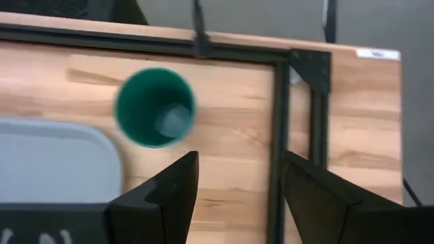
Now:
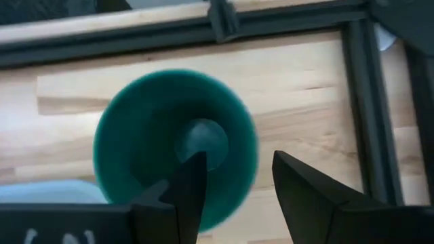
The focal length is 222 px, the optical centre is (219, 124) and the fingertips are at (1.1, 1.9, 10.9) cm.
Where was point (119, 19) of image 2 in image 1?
[135, 29]
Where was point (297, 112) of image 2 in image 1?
[238, 111]
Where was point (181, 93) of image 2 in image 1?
[165, 83]
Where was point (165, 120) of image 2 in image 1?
[152, 98]
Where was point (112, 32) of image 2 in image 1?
[129, 37]
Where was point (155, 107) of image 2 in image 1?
[148, 91]
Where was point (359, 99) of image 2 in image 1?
[274, 110]
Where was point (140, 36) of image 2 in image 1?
[145, 43]
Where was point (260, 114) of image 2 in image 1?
[216, 108]
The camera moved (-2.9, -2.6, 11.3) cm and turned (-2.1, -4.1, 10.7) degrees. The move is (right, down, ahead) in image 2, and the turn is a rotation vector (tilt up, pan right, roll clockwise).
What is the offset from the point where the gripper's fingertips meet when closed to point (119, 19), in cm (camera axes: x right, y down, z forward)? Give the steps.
In image 1: (135, 29)
Lens distortion: small
Without the rotation = (135, 29) rotated by (2.1, 4.1, -10.7) degrees = (135, 38)
Shift in y = 38 - 19 = 19 px
Pixels from centre = 38 - 124 = -86 px
Depth = (focal length * move down - pixels from centre * move ahead) / shift = (222 * (-2.6) - (-86) * 11.3) / 19 = (-577.2 - (-971.8)) / 19 = 394.6 / 19 = 20.8 cm
Right of the camera: about -9.5 cm
Down from the camera: about -10.0 cm
From the fingertips = (right, down, depth) - fingertips = (-9.5, -10.0, 20.8) - (1.1, 1.9, 10.9) = (-10.6, -11.9, 9.9) cm
Between the fingers? no
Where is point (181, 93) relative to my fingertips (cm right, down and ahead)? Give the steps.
In image 1: (165, 83)
Lens distortion: small
Without the rotation = (165, 83) rotated by (2.1, 4.1, -10.7) degrees = (174, 84)
Shift in y = 84 - 93 = -9 px, too small to triangulate
Depth: about 14.2 cm
Right of the camera = (x - centre x) * depth / focal length = (181 - 219) * 14.2 / 222 = -2.4 cm
Down from the camera = (y - centre y) * depth / focal length = (93 - 124) * 14.2 / 222 = -2.0 cm
From the fingertips = (right, down, depth) - fingertips = (-2.4, -2.0, 14.2) - (1.1, 1.9, 10.9) = (-3.5, -3.9, 3.3) cm
Between the fingers? no
